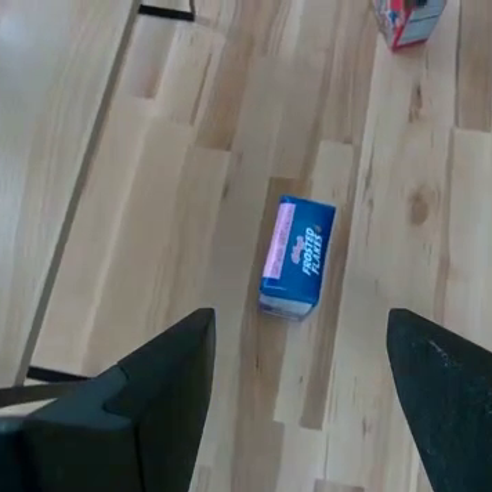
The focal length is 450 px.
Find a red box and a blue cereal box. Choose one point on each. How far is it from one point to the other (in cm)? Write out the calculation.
Red box: at (409, 22), depth ≈ 45.4 cm
Blue cereal box: at (289, 289), depth ≈ 30.1 cm
Difference in the image plane ≈ 29.1 cm
Depth difference = 45.4 - 30.1 = 15.3 cm
Distance = sqrt(difference in the image plane^2 + depth difference^2) = sqrt(29.1^2 + 15.3^2) = 32.9 cm
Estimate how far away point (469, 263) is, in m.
0.437
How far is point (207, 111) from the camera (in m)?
0.471
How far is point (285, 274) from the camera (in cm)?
30.2
